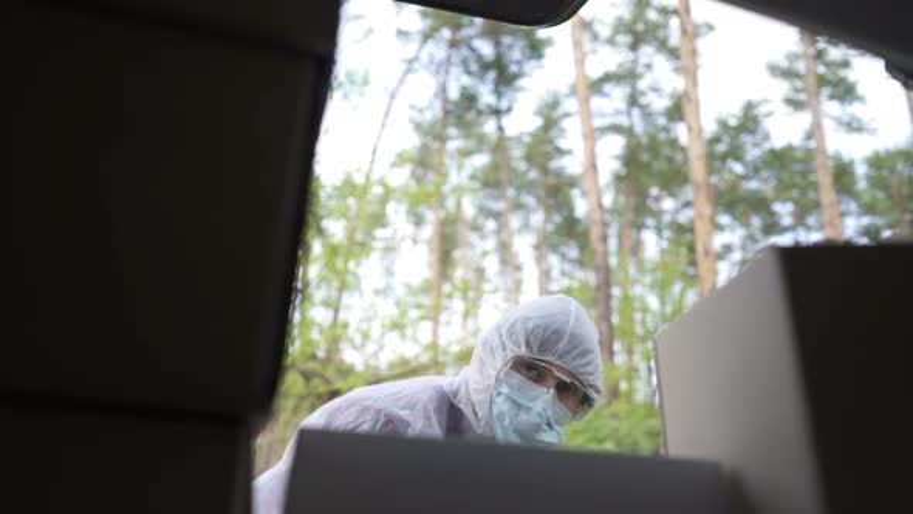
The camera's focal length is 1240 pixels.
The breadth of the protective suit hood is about 0.3 m.
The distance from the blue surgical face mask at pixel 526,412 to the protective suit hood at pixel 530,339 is 0.2 m.
